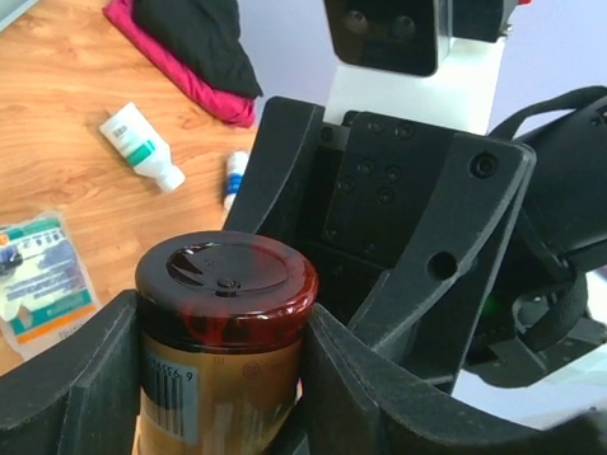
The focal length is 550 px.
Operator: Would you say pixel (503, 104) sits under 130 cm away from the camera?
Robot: Yes.
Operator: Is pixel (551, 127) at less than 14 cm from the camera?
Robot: No.
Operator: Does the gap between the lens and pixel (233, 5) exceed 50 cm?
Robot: Yes.
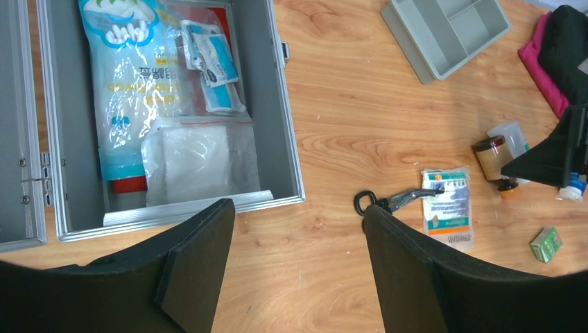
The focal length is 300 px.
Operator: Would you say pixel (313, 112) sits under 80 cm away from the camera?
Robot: Yes.
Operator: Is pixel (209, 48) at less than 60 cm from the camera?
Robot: Yes.
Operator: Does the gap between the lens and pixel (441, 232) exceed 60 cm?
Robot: No.
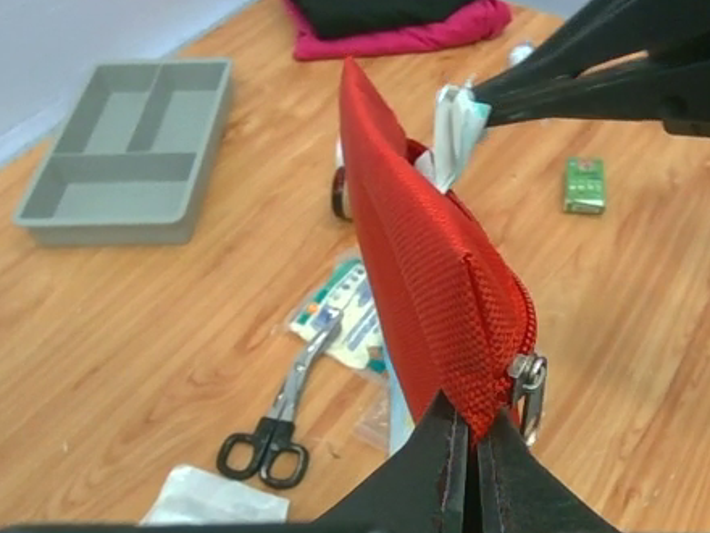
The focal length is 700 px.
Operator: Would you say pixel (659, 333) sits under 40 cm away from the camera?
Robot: No.
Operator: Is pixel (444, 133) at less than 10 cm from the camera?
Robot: No.
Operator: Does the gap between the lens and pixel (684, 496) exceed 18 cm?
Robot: Yes.
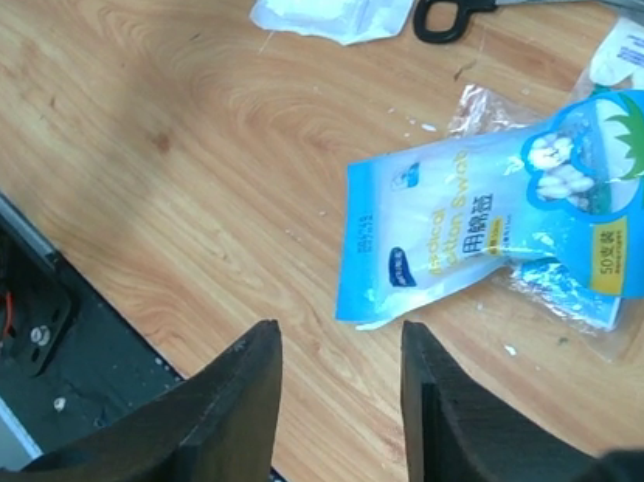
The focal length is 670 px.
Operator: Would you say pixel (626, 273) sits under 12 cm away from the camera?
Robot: No.
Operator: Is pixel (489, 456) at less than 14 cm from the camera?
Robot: Yes.
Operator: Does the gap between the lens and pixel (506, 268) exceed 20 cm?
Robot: Yes.
